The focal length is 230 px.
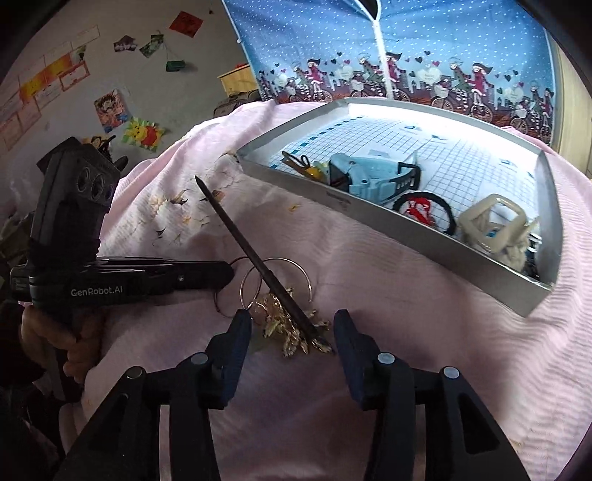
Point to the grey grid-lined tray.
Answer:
(492,274)

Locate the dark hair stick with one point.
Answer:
[259,263]

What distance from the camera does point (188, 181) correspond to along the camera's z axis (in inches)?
11.84

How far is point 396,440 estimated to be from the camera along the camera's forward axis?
0.039 metres

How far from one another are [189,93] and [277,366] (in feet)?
8.061

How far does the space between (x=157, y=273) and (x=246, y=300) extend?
6.0cm

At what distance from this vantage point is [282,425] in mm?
82

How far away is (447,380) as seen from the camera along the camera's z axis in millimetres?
58

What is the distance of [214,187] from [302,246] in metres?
0.164

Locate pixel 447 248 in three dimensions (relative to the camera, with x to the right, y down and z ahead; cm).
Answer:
(8.9, -0.6, 10.9)

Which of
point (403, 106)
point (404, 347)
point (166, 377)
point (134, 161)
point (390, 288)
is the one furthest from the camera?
point (134, 161)

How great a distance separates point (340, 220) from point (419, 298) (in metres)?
0.087

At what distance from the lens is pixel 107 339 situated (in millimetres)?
149

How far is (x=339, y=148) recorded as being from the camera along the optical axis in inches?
10.00

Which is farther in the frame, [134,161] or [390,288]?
[134,161]

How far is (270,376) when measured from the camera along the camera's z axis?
100mm

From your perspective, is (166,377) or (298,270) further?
(298,270)

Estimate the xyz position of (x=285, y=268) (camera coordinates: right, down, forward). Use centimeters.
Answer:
(-0.5, 0.7, 16.0)

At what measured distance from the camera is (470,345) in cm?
8.3
